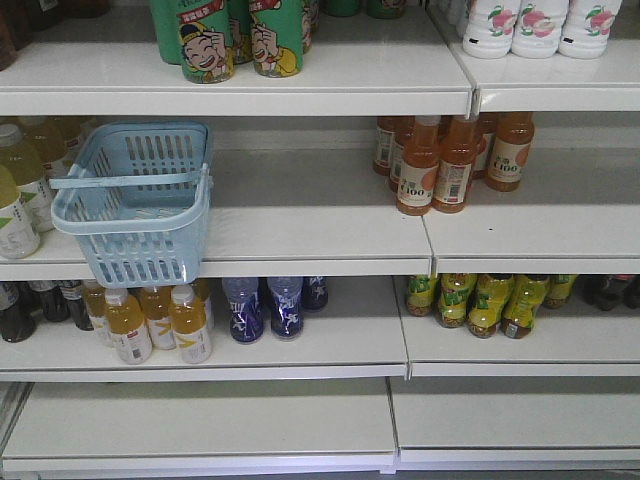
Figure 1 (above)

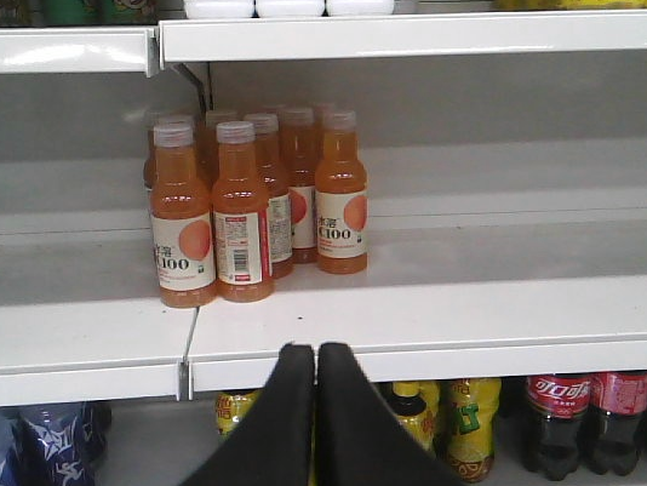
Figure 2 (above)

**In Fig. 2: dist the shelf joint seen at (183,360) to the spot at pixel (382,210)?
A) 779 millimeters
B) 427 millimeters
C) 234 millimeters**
B

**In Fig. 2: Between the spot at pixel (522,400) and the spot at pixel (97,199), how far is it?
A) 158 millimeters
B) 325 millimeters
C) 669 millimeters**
C

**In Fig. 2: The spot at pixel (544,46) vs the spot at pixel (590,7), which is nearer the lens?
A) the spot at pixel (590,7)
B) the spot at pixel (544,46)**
B

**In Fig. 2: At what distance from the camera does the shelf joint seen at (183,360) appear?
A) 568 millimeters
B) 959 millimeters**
A

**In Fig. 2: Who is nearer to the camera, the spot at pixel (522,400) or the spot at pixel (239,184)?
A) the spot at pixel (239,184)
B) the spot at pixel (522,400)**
A

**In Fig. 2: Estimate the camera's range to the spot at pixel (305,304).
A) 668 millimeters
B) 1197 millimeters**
A

